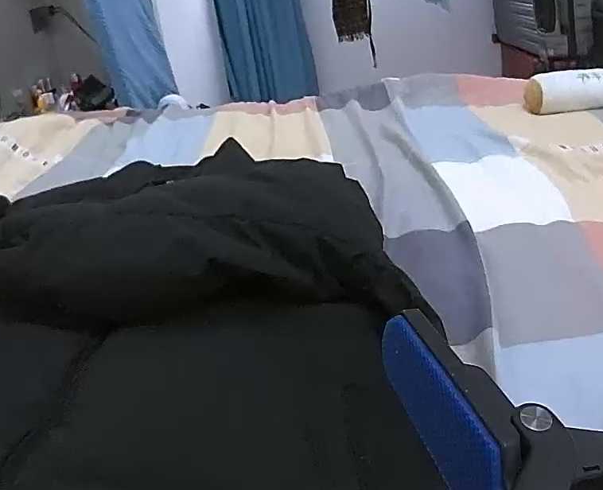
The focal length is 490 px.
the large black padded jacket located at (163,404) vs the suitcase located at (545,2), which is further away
the suitcase
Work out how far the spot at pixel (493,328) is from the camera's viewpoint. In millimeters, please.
approx. 368 millimeters
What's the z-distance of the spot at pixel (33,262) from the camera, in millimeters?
approx. 369 millimeters
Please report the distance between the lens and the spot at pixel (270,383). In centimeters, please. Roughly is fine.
approx. 32 centimeters
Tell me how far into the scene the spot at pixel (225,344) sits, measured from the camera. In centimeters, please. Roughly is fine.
approx. 35 centimeters
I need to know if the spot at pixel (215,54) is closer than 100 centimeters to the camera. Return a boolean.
false
